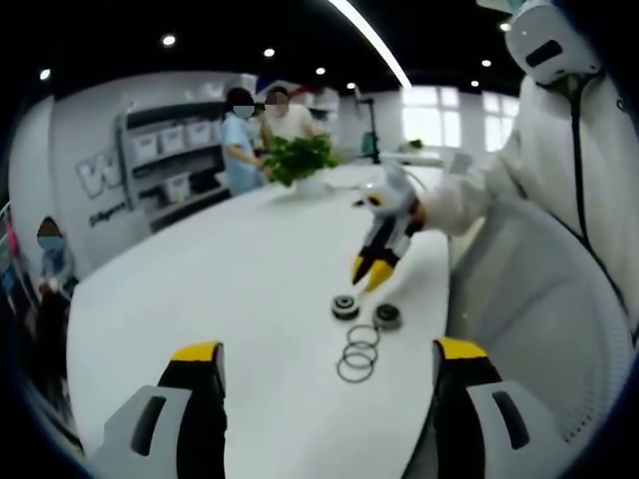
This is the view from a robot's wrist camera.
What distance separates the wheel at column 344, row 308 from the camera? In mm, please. Approx. 298 mm
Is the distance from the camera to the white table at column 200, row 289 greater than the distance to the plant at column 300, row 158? No
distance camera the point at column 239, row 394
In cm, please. Approx. 19.5 cm
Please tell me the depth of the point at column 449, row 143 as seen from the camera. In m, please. Approx. 3.738 m
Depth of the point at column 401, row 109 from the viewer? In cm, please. Approx. 397.6 cm
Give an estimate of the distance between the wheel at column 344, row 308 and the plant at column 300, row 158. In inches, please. Approx. 28.5 in
